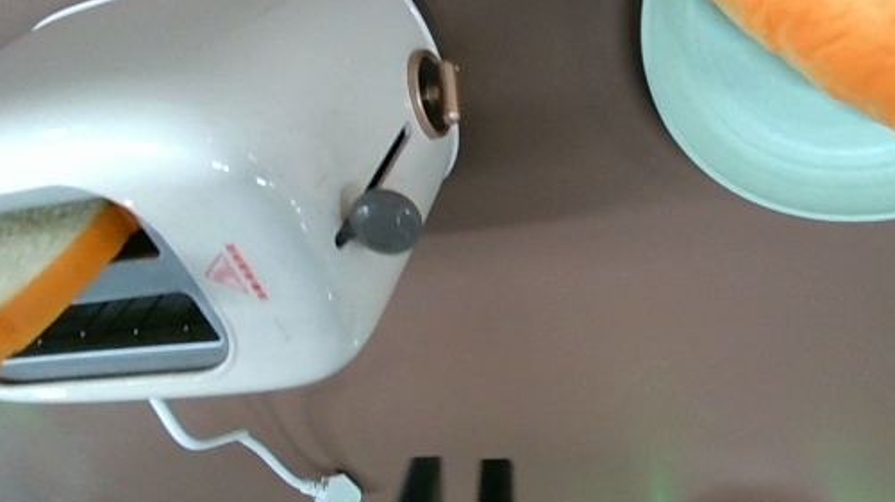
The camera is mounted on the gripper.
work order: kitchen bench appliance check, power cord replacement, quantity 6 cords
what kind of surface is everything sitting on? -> it's all on a plain, brownish surface.
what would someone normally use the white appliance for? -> it's normally used for toasting slices of bread.
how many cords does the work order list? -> the work order lists 6 cords.
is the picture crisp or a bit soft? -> a bit soft
Estimate the distance between the camera and the cream-white toaster near (x=231, y=154). -> approx. 20.5 centimetres
